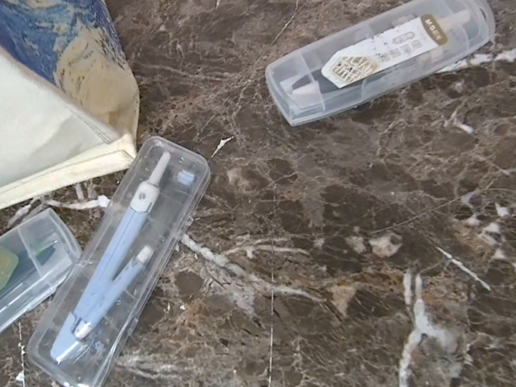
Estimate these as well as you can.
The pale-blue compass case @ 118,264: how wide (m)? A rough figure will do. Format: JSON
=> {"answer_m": 0.05}
